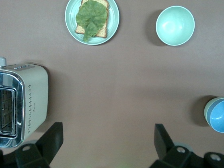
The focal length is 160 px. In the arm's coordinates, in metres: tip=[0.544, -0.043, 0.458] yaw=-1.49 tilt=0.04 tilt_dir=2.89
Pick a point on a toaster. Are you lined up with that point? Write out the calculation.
Toaster: at (17, 104)
Where the gripper would land: (117, 74)
Error right in the image ≈ -0.302 m
Error up in the image ≈ -0.065 m
Image right, in the arm's axes = (cos(yaw), sin(yaw)) = (cos(-1.49), sin(-1.49)) = (0.081, -0.997)
Image up, in the arm's axes = (-sin(yaw), cos(yaw)) = (0.997, 0.081)
Move = error right × image right + error up × image up = -0.302 × (0.081, -0.997) + (-0.065) × (0.997, 0.081) = (-0.089, 0.296) m
Goal = tip + move = (0.544, -0.043) + (-0.089, 0.296) = (0.455, 0.253) m
Distance to move = √((-0.089)² + 0.296²) = 0.309 m
Lined up (within 0.02 m)? 0.309 ≥ 0.02, so no
